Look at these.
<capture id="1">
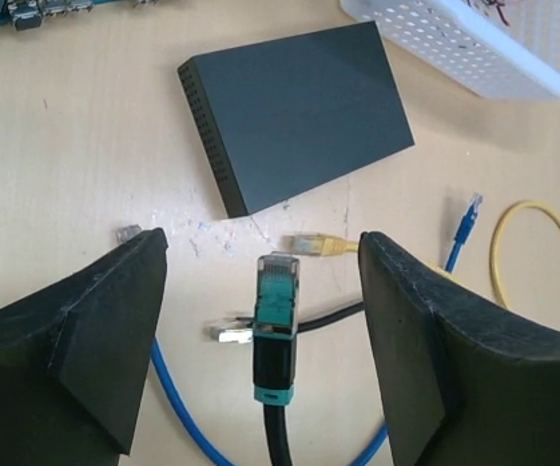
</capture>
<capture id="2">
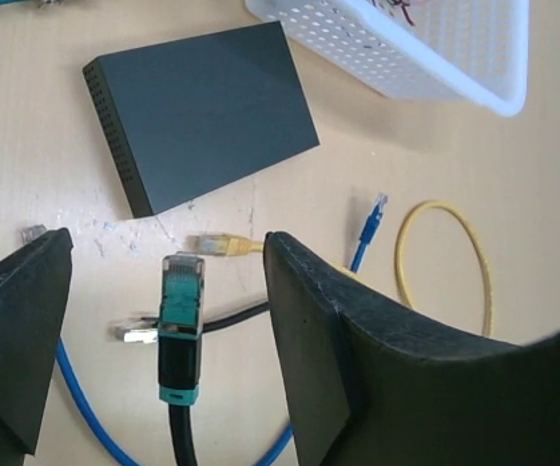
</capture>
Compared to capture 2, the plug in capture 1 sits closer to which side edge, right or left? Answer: right
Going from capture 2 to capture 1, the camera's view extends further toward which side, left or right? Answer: left
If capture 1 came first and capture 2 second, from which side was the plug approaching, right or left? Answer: right
